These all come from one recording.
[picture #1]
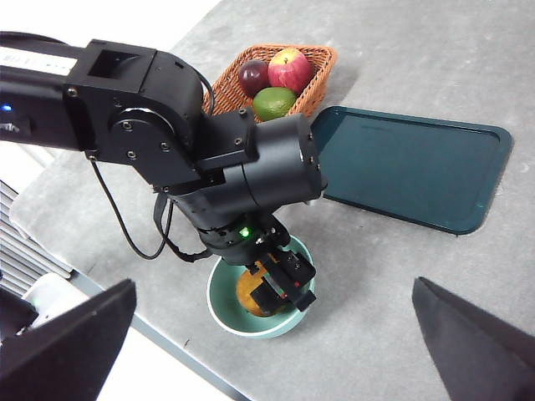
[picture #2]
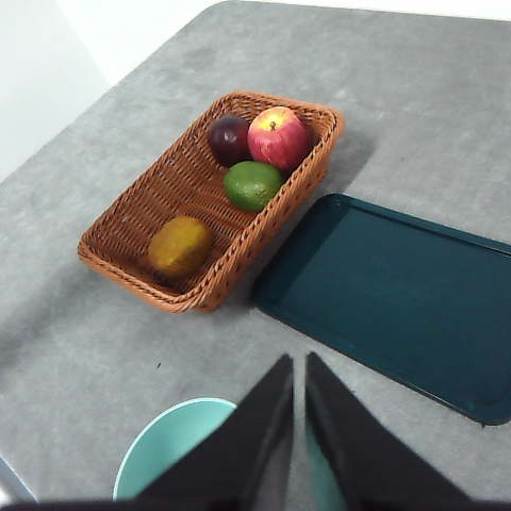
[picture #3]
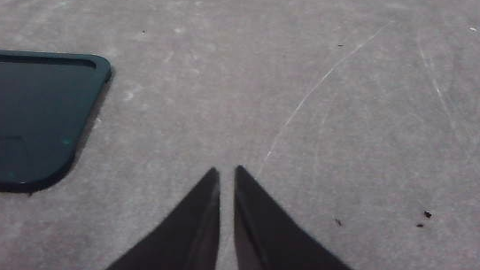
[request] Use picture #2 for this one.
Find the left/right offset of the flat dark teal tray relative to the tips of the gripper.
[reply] Estimate: 10.9 cm right.
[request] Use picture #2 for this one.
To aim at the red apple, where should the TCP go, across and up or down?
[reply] The offset is 2.0 cm left and 0.2 cm up.
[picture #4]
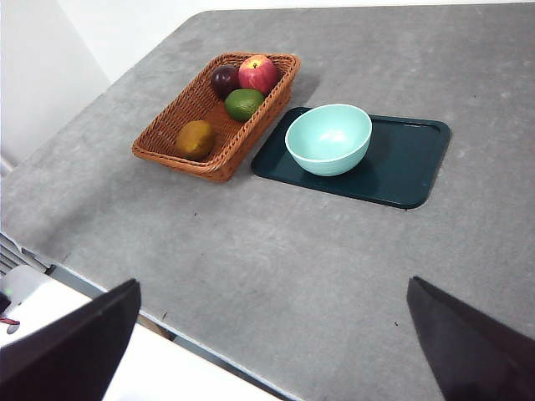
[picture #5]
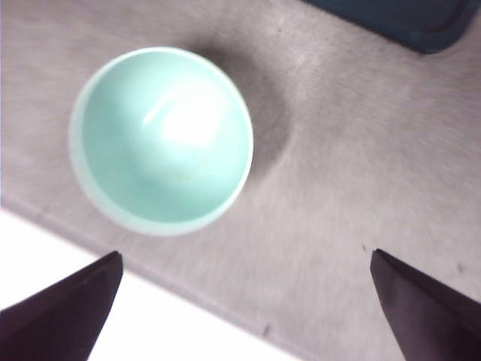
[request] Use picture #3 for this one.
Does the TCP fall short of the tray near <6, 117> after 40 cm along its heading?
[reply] no
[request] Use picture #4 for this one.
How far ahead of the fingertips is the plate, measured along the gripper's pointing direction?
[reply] 40.3 cm along the approach axis.
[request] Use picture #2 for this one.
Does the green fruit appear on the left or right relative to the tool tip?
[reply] Going by the photo, left.
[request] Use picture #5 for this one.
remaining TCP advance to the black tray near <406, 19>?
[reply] The black tray near <406, 19> is 15.9 cm ahead.
